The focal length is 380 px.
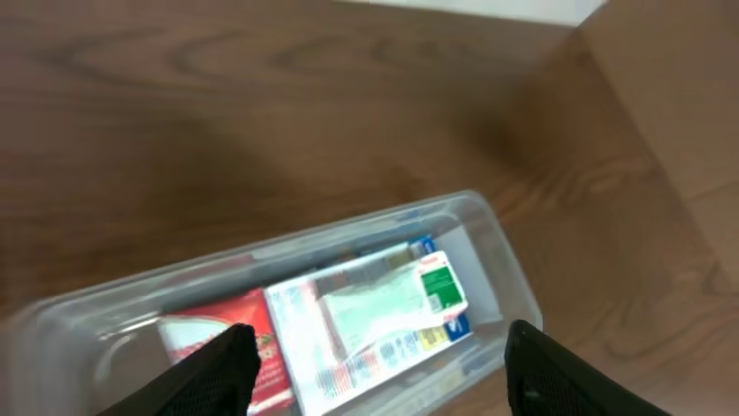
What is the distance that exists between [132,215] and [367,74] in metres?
0.30

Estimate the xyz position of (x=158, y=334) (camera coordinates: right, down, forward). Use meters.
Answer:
(-0.156, 0.091, 0.271)

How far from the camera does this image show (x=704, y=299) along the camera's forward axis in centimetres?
60.4

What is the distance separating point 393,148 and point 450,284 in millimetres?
181

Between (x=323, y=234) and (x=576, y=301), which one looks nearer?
(x=323, y=234)

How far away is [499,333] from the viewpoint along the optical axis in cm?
31.7

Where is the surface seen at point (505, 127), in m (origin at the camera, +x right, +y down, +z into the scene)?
(0.195, -0.119, 0.548)

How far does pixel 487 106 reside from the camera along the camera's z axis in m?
0.55

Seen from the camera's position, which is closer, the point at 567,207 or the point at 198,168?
the point at 198,168

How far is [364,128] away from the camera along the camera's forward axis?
43.1 cm

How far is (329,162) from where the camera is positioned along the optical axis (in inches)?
15.47

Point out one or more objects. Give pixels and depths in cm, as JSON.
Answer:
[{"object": "white carton", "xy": [370, 312], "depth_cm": 28.7}, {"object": "red box", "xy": [251, 312], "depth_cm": 26.7}]

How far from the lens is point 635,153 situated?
2.276 feet

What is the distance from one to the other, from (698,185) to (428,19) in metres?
0.57

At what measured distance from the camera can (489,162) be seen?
503mm

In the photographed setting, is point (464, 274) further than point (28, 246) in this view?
Yes

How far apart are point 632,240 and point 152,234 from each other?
64.7cm

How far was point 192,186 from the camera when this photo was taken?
0.32 m
